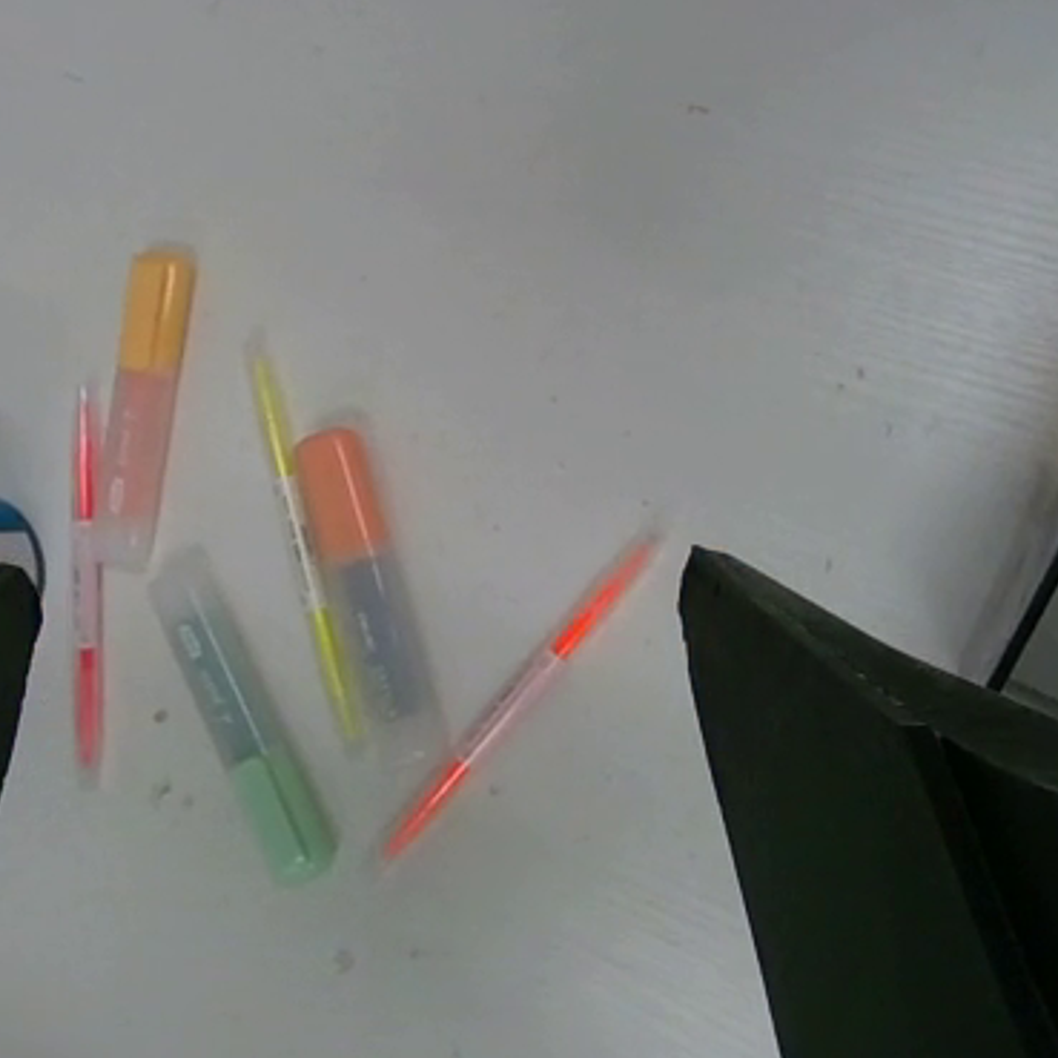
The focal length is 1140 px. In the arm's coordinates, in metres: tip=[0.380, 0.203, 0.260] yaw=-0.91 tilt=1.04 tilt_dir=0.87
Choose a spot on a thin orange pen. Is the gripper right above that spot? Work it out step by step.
Thin orange pen: at (597, 603)
Spot straight below the gripper: (629, 586)
Gap right in the picture ≈ -0.011 m
Gap up in the picture ≈ -0.006 m
Picture right, in the arm's axes = (cos(yaw), sin(yaw)) = (cos(-0.91), sin(-0.91)) = (0.614, -0.790)
Picture up, in the arm's axes = (-sin(yaw), cos(yaw)) = (0.790, 0.614)
Move = gap right × picture right + gap up × picture up = -0.011 × (0.614, -0.790) + (-0.006) × (0.790, 0.614) = (-0.011, 0.005) m
Goal = tip + move = (0.380, 0.203) + (-0.011, 0.005) = (0.369, 0.208) m
Length of the move = √((-0.011)² + 0.005²) = 0.012 m
Lined up (within 0.02 m)? 0.012 < 0.02, so yes
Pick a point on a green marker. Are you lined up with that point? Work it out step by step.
Green marker: at (270, 787)
Spot straight below the gripper: (629, 586)
Gap right in the picture ≈ -0.124 m
Gap up in the picture ≈ -0.066 m
Picture right, in the arm's axes = (cos(yaw), sin(yaw)) = (cos(-0.91), sin(-0.91)) = (0.614, -0.790)
Picture up, in the arm's axes = (-sin(yaw), cos(yaw)) = (0.790, 0.614)
Move = gap right × picture right + gap up × picture up = -0.124 × (0.614, -0.790) + (-0.066) × (0.790, 0.614) = (-0.128, 0.057) m
Goal = tip + move = (0.380, 0.203) + (-0.128, 0.057) = (0.252, 0.260) m
Length of the move = √((-0.128)² + 0.057²) = 0.140 m
Lined up (within 0.02 m)? 0.140 ≥ 0.02, so no
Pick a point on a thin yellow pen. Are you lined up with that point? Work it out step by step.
Thin yellow pen: at (265, 388)
Spot straight below the gripper: (629, 586)
Gap right in the picture ≈ -0.128 m
Gap up in the picture ≈ 0.073 m
Picture right, in the arm's axes = (cos(yaw), sin(yaw)) = (cos(-0.91), sin(-0.91)) = (0.614, -0.790)
Picture up, in the arm's axes = (-sin(yaw), cos(yaw)) = (0.790, 0.614)
Move = gap right × picture right + gap up × picture up = -0.128 × (0.614, -0.790) + 0.073 × (0.790, 0.614) = (-0.021, 0.146) m
Goal = tip + move = (0.380, 0.203) + (-0.021, 0.146) = (0.359, 0.349) m
Length of the move = √((-0.021)² + 0.146²) = 0.148 m
Lined up (within 0.02 m)? 0.148 ≥ 0.02, so no
